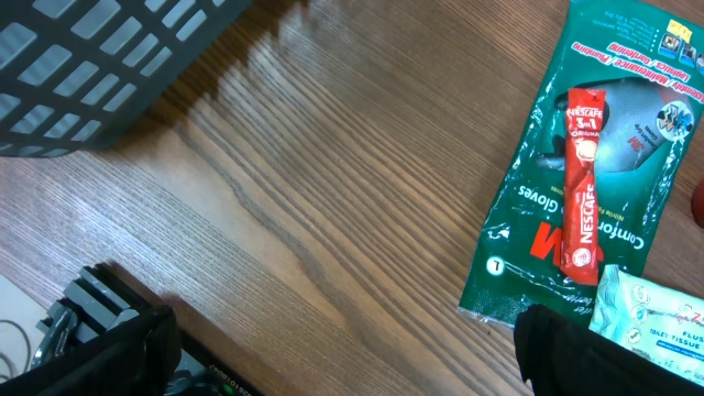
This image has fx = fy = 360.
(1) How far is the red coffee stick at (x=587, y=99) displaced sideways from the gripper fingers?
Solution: Lining my fingers up with the red coffee stick takes a sideways move of 18.9 centimetres to the right.
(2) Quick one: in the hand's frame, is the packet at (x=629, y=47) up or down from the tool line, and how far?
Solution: In the wrist camera image, the vertical offset of the packet at (x=629, y=47) from the gripper's pointing line is 5.6 centimetres up.
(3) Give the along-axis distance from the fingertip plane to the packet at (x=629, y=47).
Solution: Moving straight along its axis, the tool tip reaches the level of the packet at (x=629, y=47) after 24.4 centimetres.
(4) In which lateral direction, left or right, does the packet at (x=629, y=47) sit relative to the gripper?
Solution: To line up with the packet at (x=629, y=47), the gripper must shift right.
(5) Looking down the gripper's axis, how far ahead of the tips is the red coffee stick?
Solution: In the gripper's forward direction, the gap from the tips to the red coffee stick measures 22.1 centimetres.
